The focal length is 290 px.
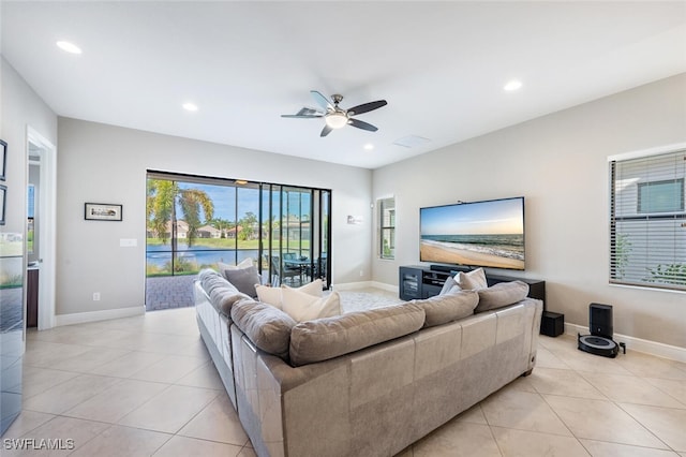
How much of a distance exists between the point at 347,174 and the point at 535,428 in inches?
220

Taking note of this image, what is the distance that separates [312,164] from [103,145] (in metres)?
3.48

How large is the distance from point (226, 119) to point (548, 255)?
189 inches

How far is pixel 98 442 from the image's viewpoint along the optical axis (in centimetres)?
178

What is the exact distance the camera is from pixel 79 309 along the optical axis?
411cm

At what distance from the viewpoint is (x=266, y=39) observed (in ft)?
7.90

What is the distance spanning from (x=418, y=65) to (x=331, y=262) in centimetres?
450

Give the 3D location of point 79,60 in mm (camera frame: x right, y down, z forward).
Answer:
(-2451, -1562, 2709)

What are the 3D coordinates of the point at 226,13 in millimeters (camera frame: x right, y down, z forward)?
(-853, -1576, 2133)

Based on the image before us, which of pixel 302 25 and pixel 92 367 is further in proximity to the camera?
pixel 92 367

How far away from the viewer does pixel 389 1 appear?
2.02 metres

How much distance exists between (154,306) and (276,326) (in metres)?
4.80

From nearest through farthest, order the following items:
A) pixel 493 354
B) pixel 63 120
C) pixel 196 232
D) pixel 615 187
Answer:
pixel 493 354 < pixel 615 187 < pixel 63 120 < pixel 196 232

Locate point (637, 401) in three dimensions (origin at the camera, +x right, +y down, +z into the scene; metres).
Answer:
(2.26, 1.33, 2.23)

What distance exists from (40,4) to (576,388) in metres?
5.00

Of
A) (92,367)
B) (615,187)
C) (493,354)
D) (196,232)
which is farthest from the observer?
(196,232)

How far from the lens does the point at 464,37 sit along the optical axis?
2363mm

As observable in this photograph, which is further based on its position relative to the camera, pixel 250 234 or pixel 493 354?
pixel 250 234

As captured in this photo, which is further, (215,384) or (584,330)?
(584,330)

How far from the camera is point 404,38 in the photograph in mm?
2389

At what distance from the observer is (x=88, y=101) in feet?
11.6

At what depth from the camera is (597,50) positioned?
2545 mm

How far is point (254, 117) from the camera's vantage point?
13.1 feet
